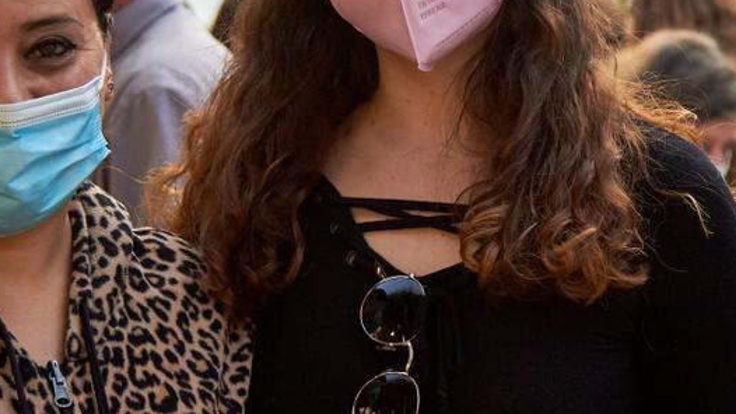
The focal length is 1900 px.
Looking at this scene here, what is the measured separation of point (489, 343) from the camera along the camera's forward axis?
8.28 feet

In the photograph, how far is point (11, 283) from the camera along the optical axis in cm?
251

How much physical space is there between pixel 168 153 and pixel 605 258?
1.69 metres

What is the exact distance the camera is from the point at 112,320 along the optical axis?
2519mm

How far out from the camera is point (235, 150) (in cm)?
277

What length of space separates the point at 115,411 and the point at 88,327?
0.39 ft

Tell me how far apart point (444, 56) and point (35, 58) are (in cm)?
60

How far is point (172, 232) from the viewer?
112 inches

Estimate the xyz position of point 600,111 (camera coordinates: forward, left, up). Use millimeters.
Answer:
(2651, -324, 133)

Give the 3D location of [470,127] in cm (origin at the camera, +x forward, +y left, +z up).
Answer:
(270, -15, 11)

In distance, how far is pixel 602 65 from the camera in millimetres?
2747

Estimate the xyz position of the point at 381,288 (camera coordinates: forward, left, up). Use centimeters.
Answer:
(253, -2, -11)

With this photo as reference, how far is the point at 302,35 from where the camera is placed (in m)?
2.88

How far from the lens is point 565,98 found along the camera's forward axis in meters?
2.63

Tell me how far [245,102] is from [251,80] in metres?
0.04

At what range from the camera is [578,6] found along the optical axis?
2753mm

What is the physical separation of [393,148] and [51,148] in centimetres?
52

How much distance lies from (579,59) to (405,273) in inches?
16.0
